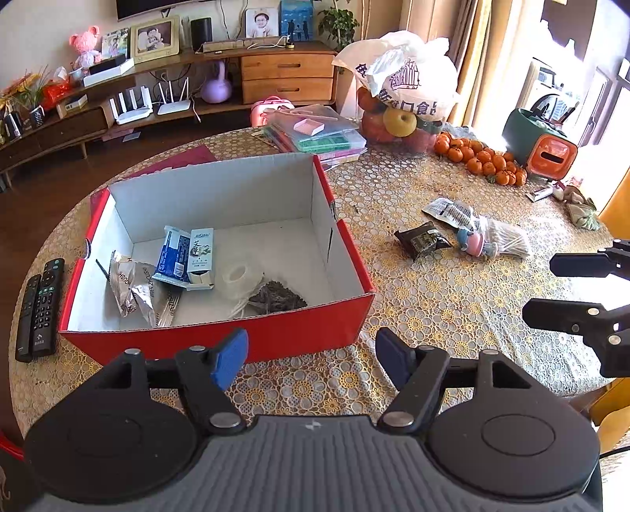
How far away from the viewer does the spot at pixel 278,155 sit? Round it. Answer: 0.34 m.
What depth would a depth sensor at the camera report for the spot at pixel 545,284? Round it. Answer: 0.38 m.
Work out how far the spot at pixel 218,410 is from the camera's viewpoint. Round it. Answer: 0.06 m.
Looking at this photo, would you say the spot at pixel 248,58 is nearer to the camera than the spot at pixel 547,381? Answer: No.
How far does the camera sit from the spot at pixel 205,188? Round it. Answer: 0.35 m.
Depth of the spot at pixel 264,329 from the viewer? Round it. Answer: 0.23 m.
